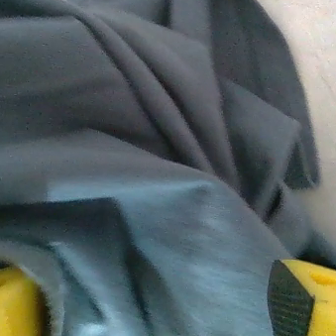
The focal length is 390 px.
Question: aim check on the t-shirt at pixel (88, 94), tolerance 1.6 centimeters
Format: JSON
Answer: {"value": false}

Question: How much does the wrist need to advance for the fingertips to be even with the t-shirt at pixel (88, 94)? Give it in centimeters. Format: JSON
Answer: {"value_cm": 4.0}

